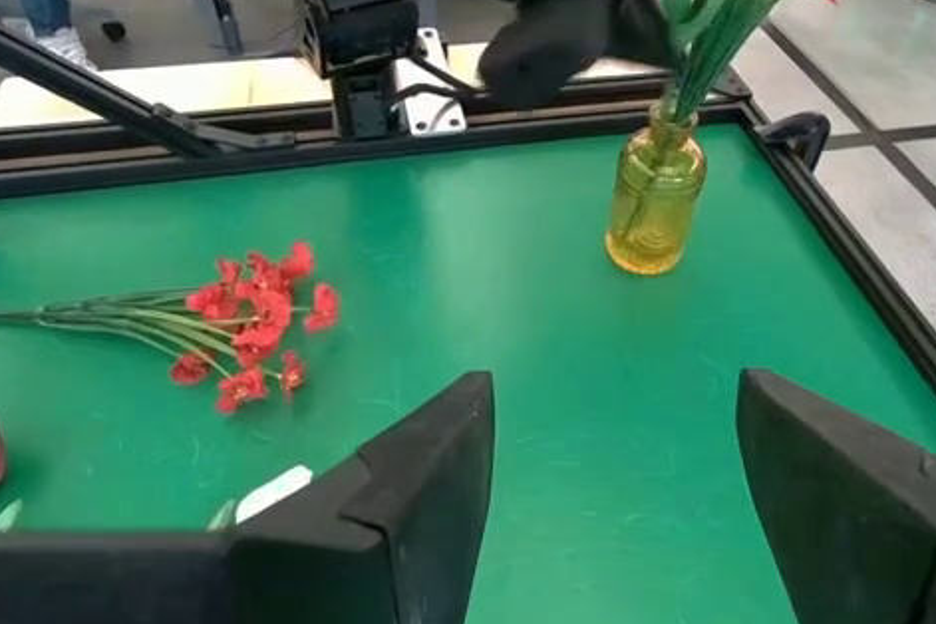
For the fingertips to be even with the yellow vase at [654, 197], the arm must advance 14.5 in.
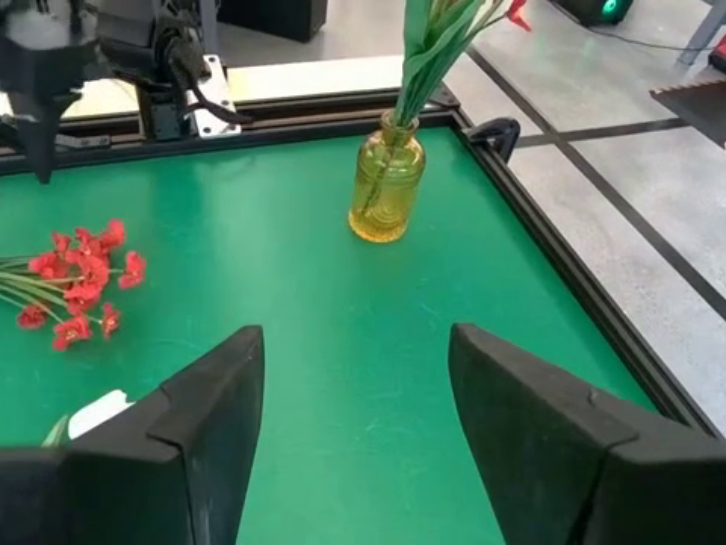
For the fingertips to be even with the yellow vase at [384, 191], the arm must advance 14.7 in.
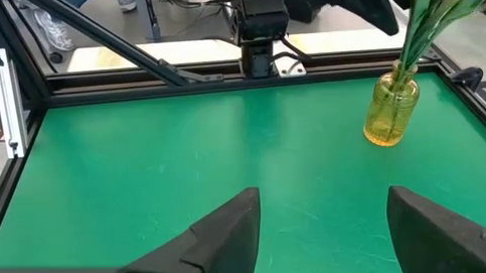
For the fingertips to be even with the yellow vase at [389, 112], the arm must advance 14.9 in.
